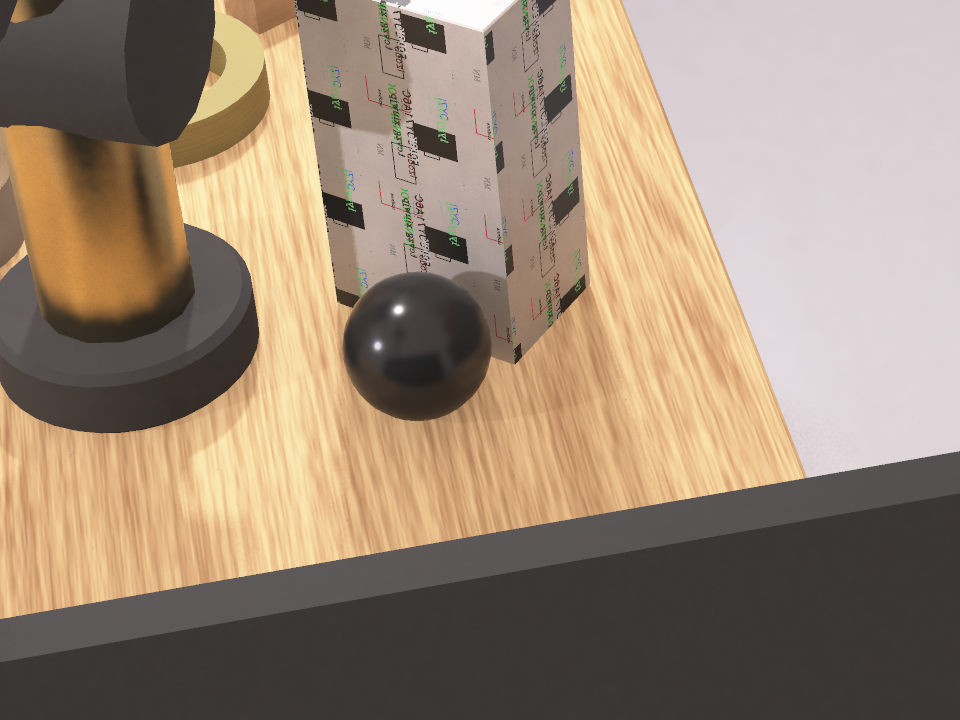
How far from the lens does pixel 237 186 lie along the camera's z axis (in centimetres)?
144.8

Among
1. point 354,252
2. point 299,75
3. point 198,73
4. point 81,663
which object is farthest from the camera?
point 299,75

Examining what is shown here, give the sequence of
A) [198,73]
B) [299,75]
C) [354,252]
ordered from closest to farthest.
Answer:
[198,73] → [354,252] → [299,75]

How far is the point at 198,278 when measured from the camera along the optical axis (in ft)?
4.379

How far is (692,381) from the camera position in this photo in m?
1.304

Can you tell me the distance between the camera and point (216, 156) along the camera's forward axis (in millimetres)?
1469

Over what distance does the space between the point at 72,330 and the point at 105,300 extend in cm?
2.7

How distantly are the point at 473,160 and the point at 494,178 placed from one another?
12 mm

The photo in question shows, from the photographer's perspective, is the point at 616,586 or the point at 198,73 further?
the point at 198,73

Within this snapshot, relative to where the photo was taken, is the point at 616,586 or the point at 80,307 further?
the point at 80,307

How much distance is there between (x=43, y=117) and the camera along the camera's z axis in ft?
3.984

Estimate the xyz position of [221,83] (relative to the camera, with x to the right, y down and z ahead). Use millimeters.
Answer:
(-133, -142, 1477)

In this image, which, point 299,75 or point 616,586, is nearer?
point 616,586

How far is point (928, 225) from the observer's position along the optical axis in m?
2.679

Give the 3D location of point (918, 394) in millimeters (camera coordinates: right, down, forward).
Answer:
(381, 30, 2498)

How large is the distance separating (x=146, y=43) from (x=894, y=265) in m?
1.531

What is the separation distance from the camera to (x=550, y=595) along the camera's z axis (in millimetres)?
950

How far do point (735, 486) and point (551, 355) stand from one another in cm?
12.4

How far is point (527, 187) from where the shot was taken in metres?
1.280

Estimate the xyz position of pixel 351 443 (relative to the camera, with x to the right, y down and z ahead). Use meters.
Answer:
(-0.058, 0.037, 1.290)

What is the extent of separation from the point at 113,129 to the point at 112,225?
6.8 centimetres

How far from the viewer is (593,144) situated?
1.451 m

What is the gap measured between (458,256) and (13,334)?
0.207 meters
